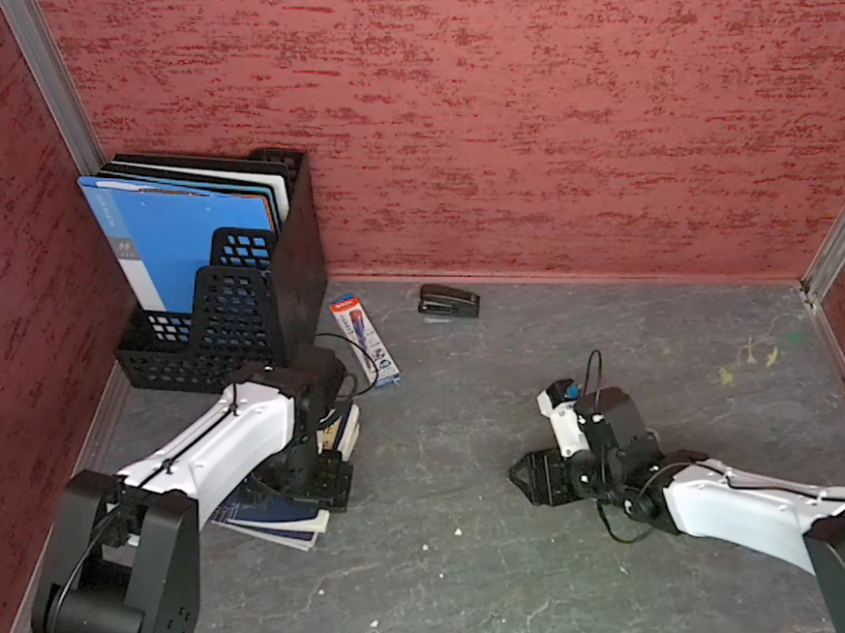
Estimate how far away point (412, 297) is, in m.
1.207
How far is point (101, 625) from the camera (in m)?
0.470
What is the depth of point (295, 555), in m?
0.915
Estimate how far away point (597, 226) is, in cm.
116.7
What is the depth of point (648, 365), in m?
1.126
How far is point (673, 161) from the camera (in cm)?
107.1
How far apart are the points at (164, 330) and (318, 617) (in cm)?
52.0
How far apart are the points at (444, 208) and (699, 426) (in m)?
0.524
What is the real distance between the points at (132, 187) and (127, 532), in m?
0.552
